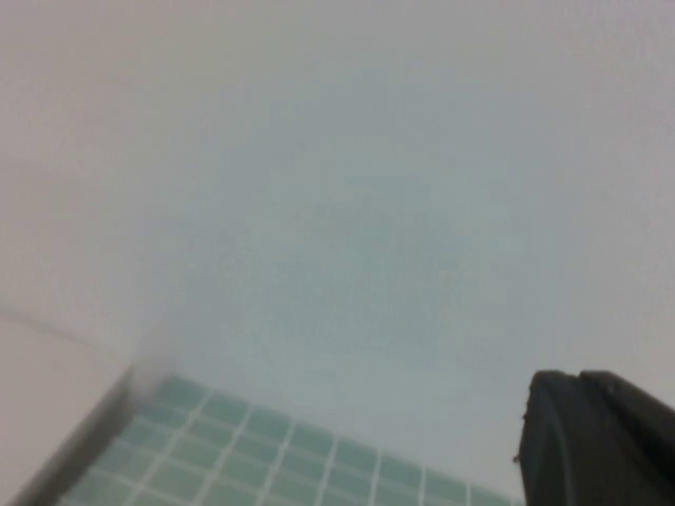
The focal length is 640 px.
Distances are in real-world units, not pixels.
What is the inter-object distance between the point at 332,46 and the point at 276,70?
0.166ft

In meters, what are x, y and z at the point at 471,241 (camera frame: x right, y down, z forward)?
(0.113, -0.015, 0.549)

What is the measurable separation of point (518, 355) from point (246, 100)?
33.0 centimetres

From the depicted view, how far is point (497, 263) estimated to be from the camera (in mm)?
552

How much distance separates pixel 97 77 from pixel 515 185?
1.215 feet

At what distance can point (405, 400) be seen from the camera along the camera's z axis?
2.060 feet

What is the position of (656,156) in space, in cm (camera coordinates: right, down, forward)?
(24.1, -7.8, 49.2)

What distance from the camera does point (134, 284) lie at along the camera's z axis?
64.0cm

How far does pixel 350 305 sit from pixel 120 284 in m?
0.23

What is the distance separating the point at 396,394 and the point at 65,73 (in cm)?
42.3

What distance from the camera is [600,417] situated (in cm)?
9.4

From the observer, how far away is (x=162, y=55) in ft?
1.79

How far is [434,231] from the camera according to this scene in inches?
21.75

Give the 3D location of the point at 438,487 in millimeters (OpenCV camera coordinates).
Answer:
(95, 222, 626)

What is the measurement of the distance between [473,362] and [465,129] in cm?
21.7

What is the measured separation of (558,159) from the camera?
1.667ft

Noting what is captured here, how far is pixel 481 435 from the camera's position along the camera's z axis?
626 mm

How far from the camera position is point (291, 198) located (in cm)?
56.9
